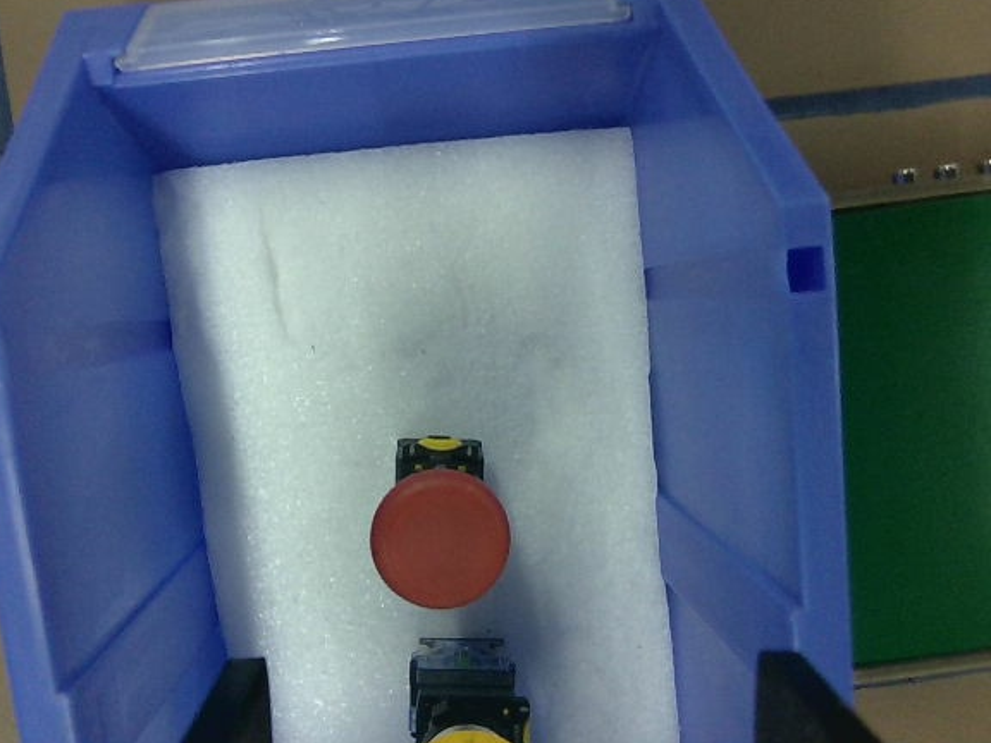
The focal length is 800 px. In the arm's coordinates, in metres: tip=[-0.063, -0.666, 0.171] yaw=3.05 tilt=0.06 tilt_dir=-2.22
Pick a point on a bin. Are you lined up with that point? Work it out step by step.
Bin: at (62, 405)
Going straight down, the gripper lands at: (484, 584)
Error right in the picture ~ -0.110 m
Error up in the picture ~ 0.053 m
Picture right, in the arm's axes = (cos(yaw), sin(yaw)) = (cos(3.05), sin(3.05)) = (-0.996, 0.091)
Picture up, in the arm's axes = (-sin(yaw), cos(yaw)) = (-0.091, -0.996)
Move = error right * picture right + error up * picture up = -0.110 * (-0.996, 0.091) + 0.053 * (-0.091, -0.996) = (0.105, -0.063) m
Target = tip + move = (-0.063, -0.666) + (0.105, -0.063) = (0.042, -0.729) m
Distance to move = sqrt(0.105**2 + (-0.063)**2) = 0.122 m
Lined up (within 0.02 m)? 0.122 >= 0.02, so no
